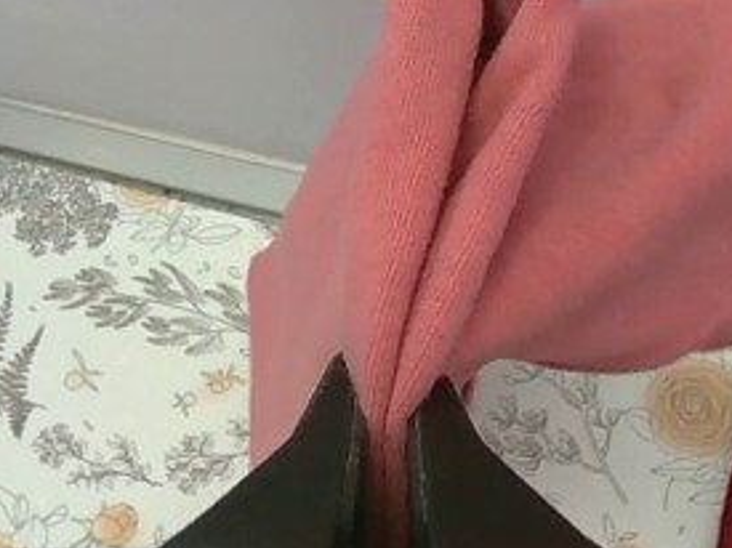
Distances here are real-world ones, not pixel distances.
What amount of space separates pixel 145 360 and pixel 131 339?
0.47 inches

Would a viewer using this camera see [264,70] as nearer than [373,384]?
No

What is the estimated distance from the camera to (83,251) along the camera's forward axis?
0.473 meters

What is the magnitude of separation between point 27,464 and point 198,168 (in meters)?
0.149

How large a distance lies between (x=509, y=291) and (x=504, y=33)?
0.035 m

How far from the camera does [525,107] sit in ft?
0.419

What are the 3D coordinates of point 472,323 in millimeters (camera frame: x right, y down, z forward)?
(13, 6, 130)

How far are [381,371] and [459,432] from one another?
0.012m

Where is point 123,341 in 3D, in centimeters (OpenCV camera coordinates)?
(-10.3, 2.9, 45.3)

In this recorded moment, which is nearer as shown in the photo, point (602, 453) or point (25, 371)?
point (602, 453)

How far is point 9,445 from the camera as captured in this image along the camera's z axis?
17.45 inches

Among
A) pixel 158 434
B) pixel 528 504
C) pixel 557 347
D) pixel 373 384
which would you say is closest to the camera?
pixel 528 504

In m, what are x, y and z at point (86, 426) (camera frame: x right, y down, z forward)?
(-0.116, 0.064, 0.442)

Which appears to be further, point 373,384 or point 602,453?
point 602,453

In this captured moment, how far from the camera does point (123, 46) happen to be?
430 millimetres

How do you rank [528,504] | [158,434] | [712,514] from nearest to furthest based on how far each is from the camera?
1. [528,504]
2. [712,514]
3. [158,434]

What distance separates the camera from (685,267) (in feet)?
0.493

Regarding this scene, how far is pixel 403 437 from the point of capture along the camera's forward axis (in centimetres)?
11.1

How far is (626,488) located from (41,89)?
321mm

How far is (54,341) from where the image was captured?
458mm

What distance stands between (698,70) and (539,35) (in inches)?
1.19

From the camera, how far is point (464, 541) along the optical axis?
0.270 ft

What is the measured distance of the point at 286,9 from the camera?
0.363 meters
